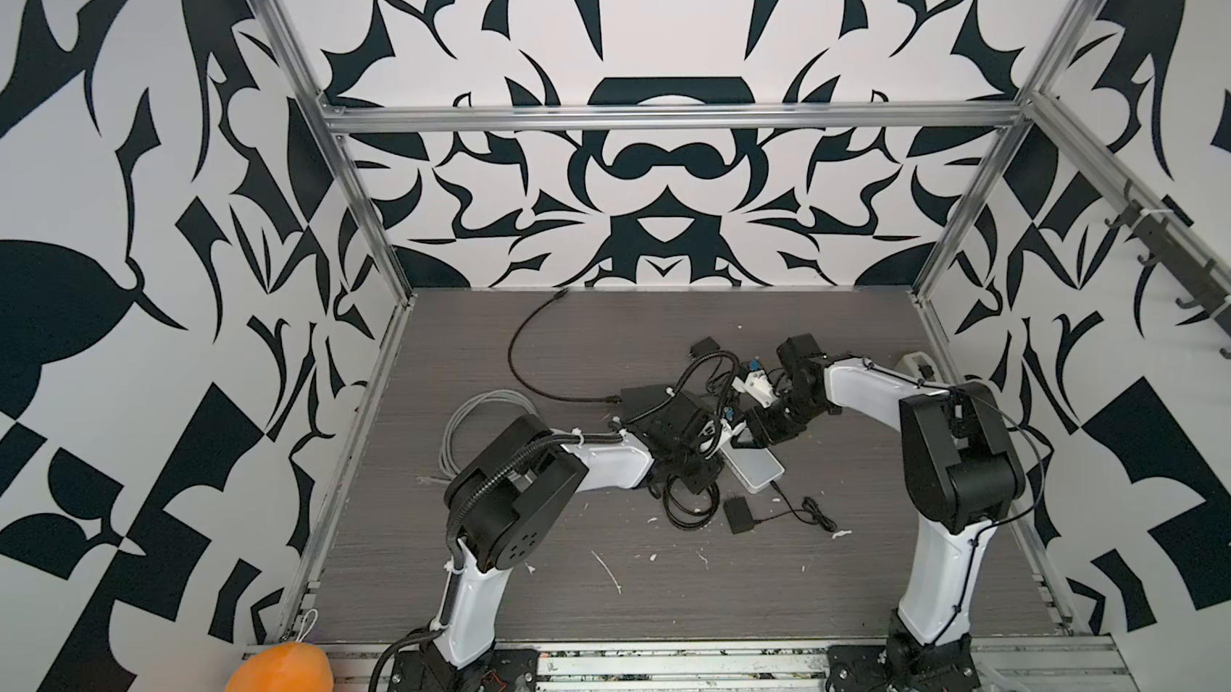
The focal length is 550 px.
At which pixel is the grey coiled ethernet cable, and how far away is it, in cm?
(459, 412), 101.6 cm
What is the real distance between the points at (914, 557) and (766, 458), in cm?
33.5
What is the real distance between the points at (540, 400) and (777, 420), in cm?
44.1
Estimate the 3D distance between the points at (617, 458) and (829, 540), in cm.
45.2
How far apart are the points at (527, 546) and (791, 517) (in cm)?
50.5
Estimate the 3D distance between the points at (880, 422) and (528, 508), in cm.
42.1
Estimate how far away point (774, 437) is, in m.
0.883
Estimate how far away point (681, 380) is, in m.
0.787
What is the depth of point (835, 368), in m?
0.737
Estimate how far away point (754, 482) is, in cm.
92.1
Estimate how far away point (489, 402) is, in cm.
103.5
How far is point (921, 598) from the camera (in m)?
0.631
